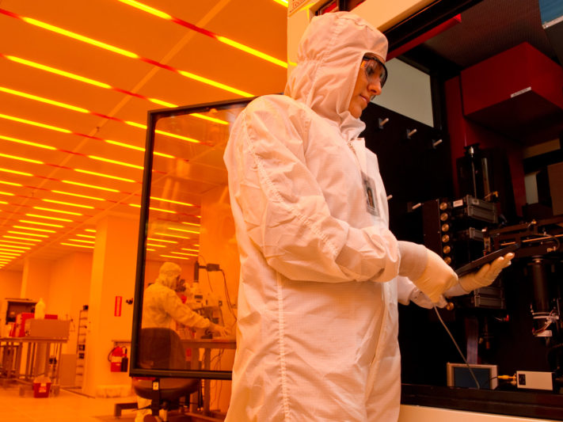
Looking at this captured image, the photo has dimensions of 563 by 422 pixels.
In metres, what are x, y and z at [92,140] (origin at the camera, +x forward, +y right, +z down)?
(5.82, -2.14, -0.80)

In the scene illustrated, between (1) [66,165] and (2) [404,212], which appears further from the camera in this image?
(1) [66,165]

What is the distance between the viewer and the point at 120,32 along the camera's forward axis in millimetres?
3823

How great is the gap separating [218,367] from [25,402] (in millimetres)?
5530

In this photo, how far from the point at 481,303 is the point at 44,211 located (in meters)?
8.29

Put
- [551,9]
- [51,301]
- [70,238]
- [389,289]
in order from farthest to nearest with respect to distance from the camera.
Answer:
[51,301] > [70,238] > [551,9] > [389,289]

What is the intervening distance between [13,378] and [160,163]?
9124 millimetres

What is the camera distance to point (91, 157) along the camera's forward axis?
6307 millimetres

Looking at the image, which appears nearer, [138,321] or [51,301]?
[138,321]

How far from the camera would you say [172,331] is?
254 cm

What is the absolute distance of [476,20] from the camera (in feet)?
8.88

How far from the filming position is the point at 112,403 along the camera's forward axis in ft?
23.8

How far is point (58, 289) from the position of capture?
13.5 metres

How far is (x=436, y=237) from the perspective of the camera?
2.24 m

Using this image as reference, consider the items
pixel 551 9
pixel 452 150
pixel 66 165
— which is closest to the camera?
pixel 551 9

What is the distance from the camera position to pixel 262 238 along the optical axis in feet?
3.64

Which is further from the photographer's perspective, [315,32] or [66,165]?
[66,165]

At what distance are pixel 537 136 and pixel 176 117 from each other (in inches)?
78.0

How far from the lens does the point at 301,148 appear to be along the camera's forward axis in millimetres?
1217

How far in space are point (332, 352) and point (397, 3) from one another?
4.07 feet

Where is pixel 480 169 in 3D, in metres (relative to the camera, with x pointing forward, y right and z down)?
(2.53, 0.96, -0.20)

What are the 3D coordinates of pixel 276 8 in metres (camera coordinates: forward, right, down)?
(3.56, -0.03, -1.39)

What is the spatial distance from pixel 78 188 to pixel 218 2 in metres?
4.89
